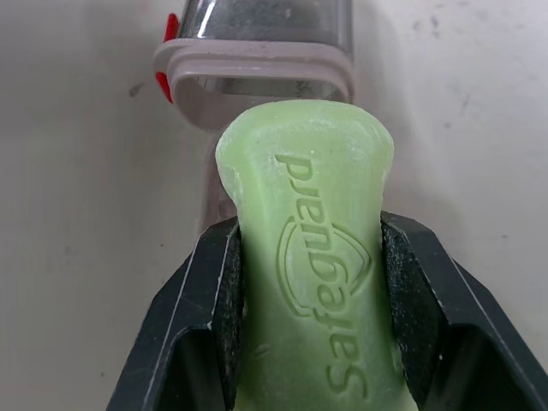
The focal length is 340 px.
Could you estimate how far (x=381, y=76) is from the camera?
0.155 m

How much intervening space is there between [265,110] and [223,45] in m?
0.029

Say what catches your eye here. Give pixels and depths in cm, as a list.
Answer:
- lid [257,76]: 10.3 cm

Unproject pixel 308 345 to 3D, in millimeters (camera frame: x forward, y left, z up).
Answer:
(70, -7, -30)

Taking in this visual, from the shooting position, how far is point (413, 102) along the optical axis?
0.150 meters

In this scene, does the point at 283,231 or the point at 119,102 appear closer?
the point at 283,231

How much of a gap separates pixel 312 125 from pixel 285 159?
12mm

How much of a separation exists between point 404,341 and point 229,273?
3.9 cm

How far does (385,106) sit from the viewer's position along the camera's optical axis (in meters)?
0.149

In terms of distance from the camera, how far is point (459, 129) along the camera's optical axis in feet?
0.474

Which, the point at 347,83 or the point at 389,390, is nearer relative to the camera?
the point at 389,390

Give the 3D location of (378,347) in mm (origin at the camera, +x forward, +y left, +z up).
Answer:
(71, -22, -31)

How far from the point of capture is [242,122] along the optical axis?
9.2 cm

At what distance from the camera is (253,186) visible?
0.082 meters

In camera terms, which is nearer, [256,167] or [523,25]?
[256,167]

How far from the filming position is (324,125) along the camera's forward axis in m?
0.086

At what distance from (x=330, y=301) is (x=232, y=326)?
22 mm

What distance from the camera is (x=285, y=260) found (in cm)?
7.6
